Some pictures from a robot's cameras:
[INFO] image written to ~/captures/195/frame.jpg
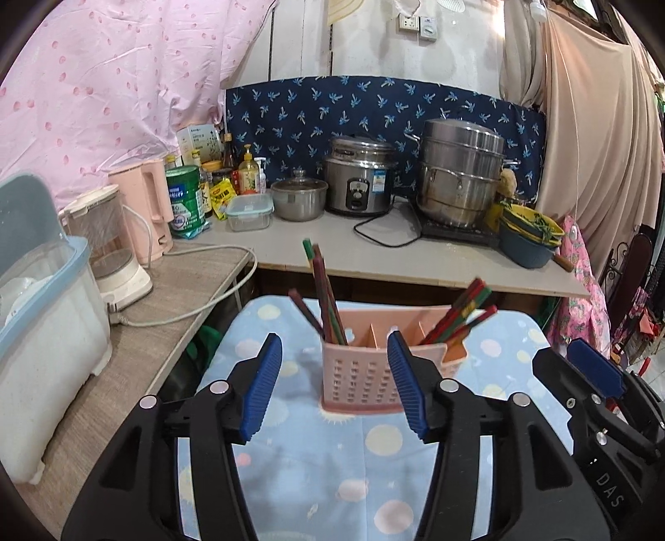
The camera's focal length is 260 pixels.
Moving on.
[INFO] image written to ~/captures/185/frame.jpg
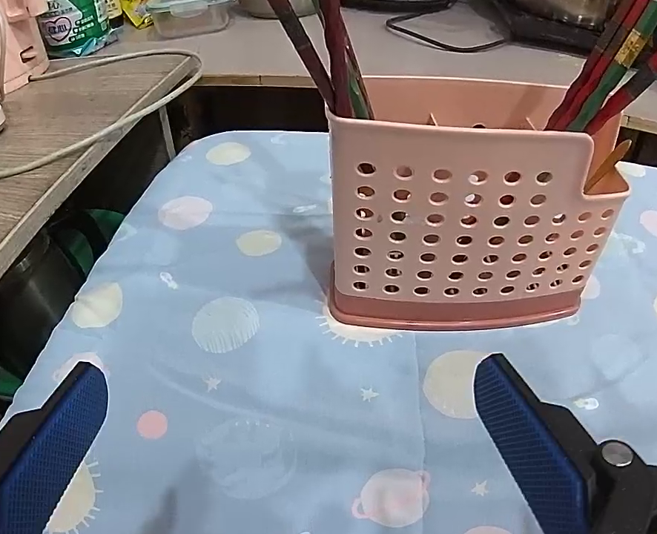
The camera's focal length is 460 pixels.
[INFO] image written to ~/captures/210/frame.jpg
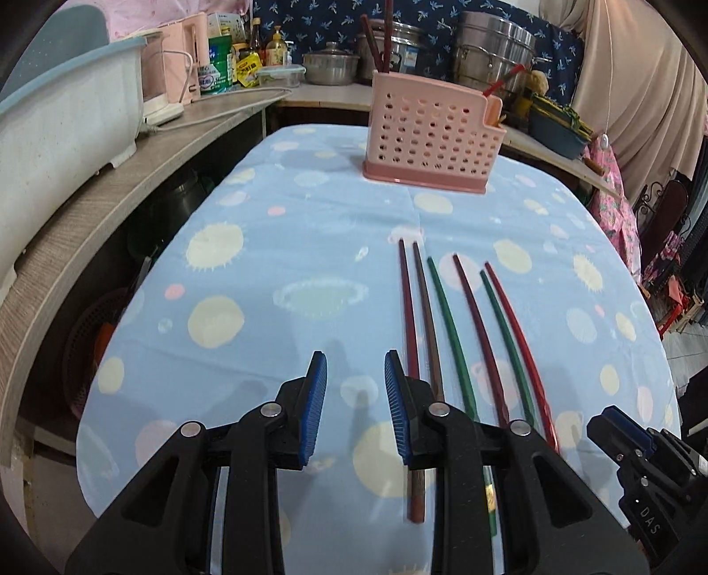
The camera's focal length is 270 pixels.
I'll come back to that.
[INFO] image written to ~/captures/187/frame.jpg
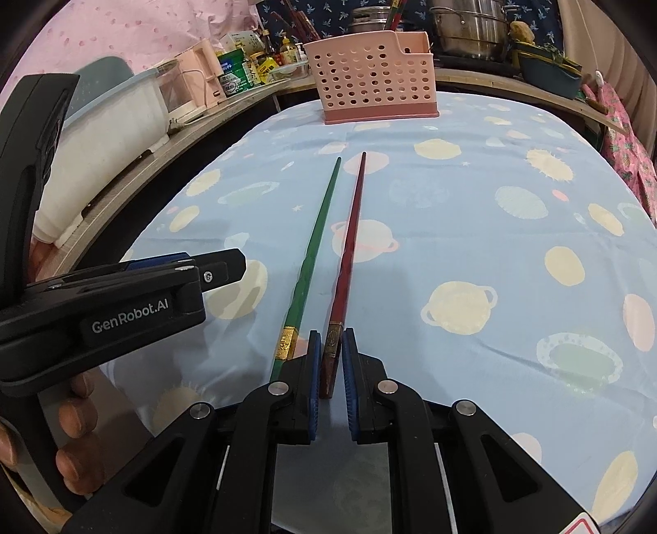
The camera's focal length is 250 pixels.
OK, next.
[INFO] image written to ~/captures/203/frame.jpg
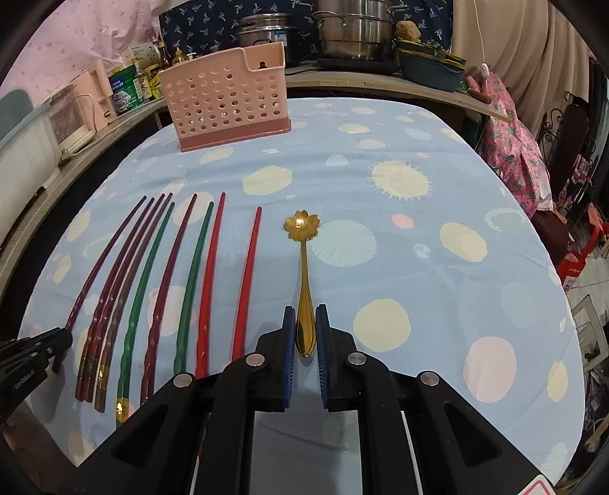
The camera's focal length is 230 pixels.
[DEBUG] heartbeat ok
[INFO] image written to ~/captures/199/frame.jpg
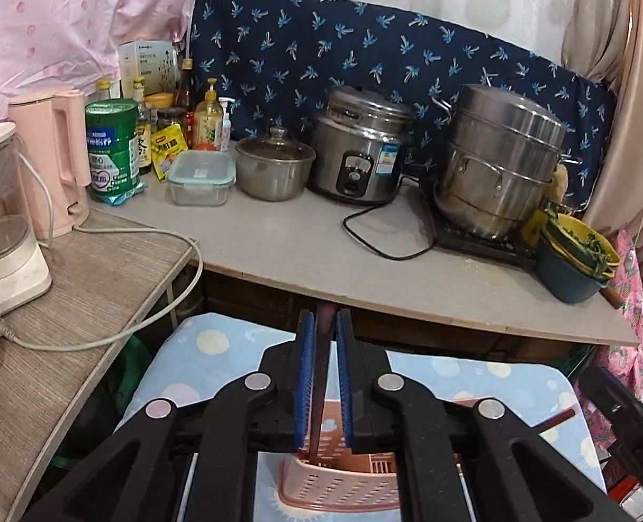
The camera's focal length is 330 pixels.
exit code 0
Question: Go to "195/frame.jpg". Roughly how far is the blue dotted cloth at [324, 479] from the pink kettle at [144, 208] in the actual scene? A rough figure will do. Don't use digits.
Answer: six hundred twenty-seven millimetres

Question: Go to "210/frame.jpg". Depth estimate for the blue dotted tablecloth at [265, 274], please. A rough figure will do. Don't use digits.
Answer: two hundred twenty-four millimetres

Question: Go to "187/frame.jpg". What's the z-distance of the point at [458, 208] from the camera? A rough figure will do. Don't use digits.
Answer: one hundred seventy-two millimetres

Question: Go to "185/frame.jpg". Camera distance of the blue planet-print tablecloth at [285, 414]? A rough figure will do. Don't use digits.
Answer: two hundred fifty-six millimetres

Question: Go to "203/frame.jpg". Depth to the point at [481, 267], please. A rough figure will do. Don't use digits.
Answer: one hundred fifty millimetres

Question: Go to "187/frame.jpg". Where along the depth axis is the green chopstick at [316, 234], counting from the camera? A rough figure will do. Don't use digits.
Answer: one hundred eighty-seven millimetres

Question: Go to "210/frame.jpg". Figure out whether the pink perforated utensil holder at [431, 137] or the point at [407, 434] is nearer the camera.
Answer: the point at [407, 434]

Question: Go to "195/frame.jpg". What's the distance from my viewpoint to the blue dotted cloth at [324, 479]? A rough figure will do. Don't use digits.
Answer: two hundred thirty-six millimetres

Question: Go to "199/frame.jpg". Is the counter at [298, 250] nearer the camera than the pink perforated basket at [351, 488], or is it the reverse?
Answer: the pink perforated basket

